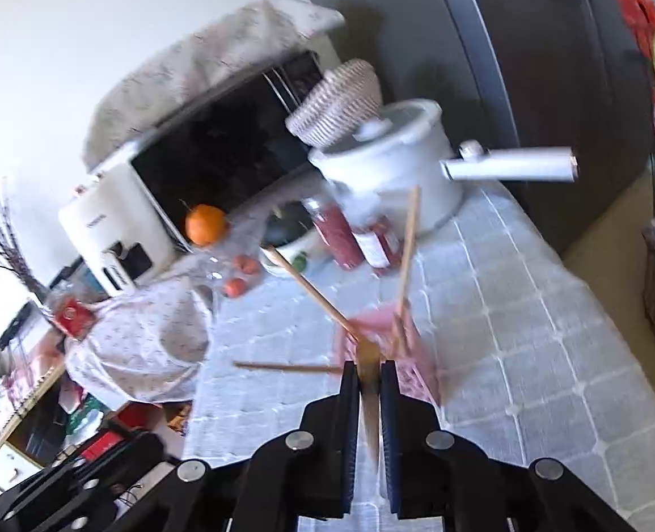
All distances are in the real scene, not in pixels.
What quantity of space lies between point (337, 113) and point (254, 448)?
0.501 meters

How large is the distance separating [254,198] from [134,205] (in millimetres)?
305

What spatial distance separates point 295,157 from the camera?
764 mm

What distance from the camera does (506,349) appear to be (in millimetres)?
348

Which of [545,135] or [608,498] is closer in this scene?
[608,498]

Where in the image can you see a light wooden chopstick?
(369, 411)

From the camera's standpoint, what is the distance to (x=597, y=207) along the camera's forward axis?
74.5 cm

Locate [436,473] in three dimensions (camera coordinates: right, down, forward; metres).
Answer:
(0.022, 0.044, 0.062)

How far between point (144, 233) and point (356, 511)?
2.462 ft

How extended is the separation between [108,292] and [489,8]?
41.50 inches

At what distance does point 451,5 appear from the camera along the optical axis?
46.7cm

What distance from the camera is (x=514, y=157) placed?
0.442 metres

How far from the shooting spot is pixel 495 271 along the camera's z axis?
17.39 inches

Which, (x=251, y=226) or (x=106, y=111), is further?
(x=251, y=226)

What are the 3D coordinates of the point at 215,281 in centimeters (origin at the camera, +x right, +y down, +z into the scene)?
(-26.7, 3.4, 79.9)

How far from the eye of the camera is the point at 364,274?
22.86 inches

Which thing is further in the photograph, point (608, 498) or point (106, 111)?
point (106, 111)

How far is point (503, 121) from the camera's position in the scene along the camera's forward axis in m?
0.559
